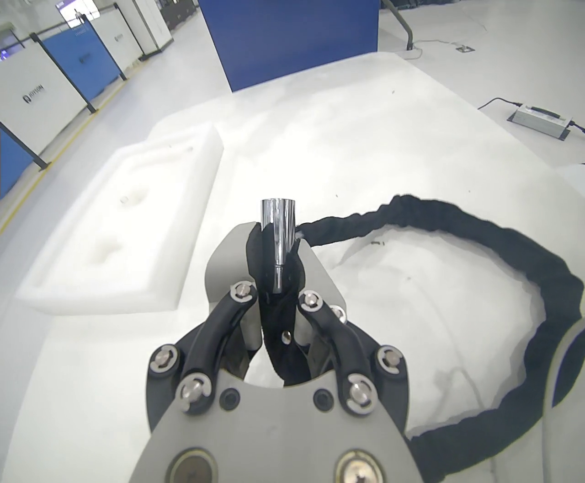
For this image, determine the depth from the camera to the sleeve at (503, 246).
approximately 165 mm
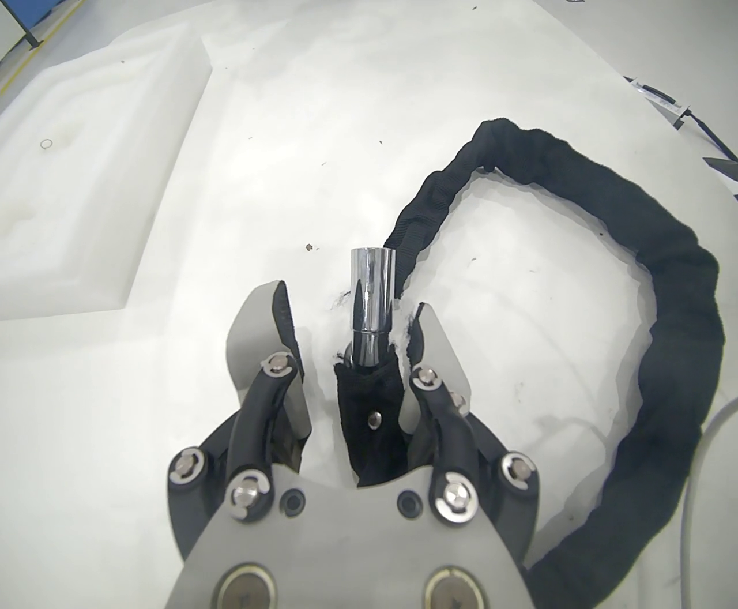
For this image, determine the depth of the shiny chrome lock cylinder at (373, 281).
approximately 107 mm
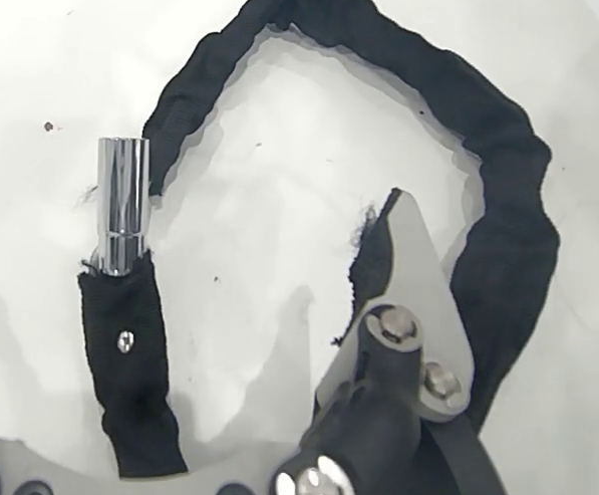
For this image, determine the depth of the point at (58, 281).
approximately 179 mm
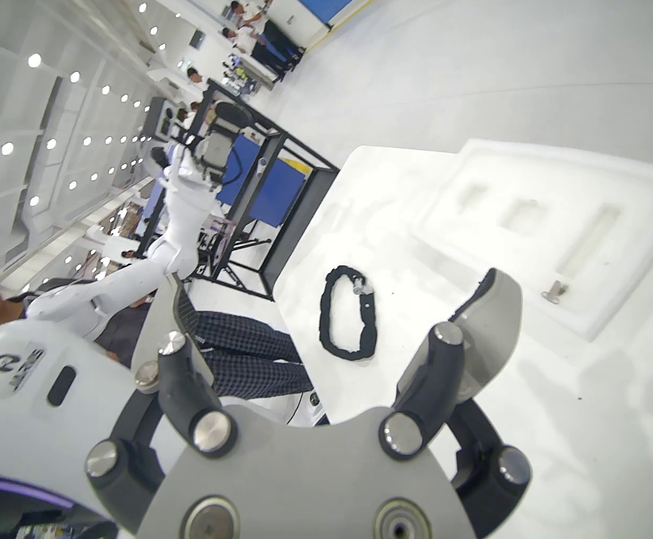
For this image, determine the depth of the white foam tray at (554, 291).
approximately 292 mm
